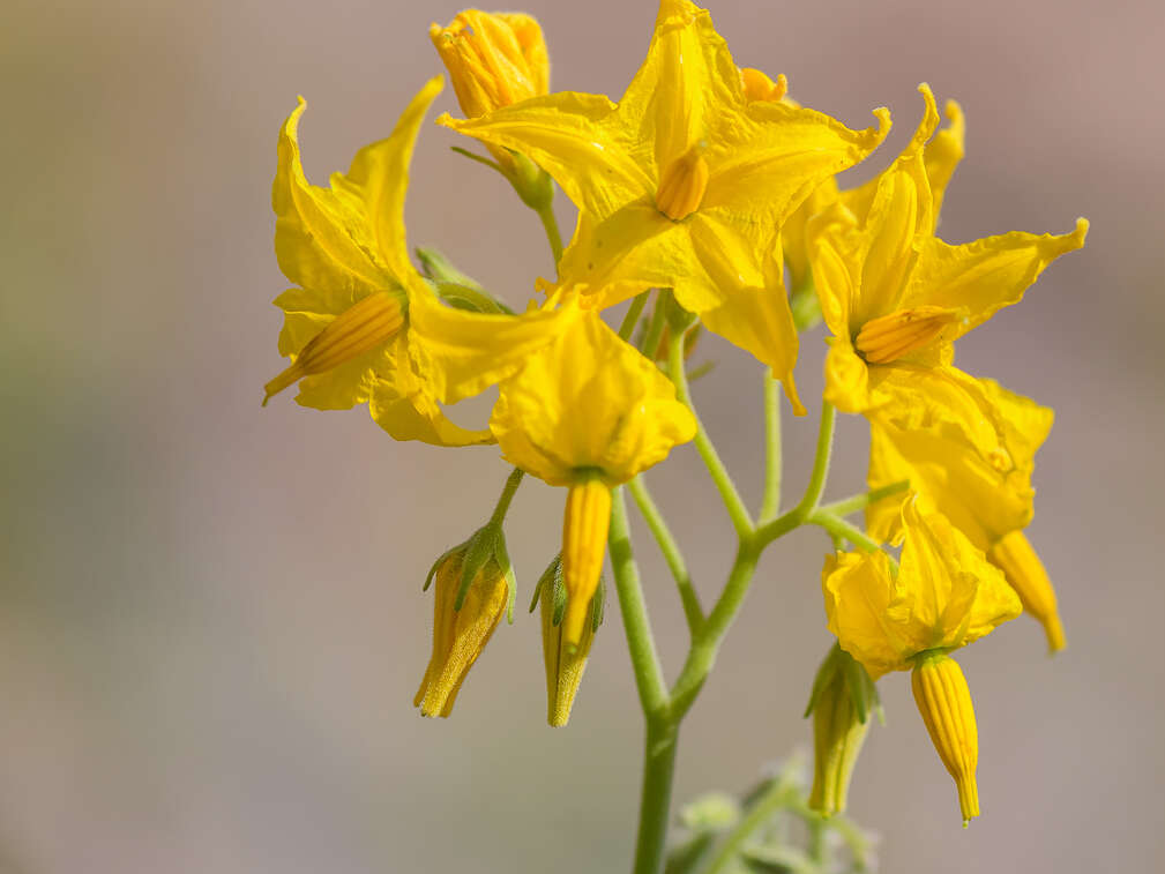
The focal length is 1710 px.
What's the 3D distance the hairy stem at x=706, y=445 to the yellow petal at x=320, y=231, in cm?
2.5 cm.
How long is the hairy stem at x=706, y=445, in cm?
1.2 cm.
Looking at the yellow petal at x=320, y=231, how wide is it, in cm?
0.5 cm.
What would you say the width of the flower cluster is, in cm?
4.4 cm.
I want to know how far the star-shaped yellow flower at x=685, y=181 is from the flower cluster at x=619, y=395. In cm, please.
1.3 cm.
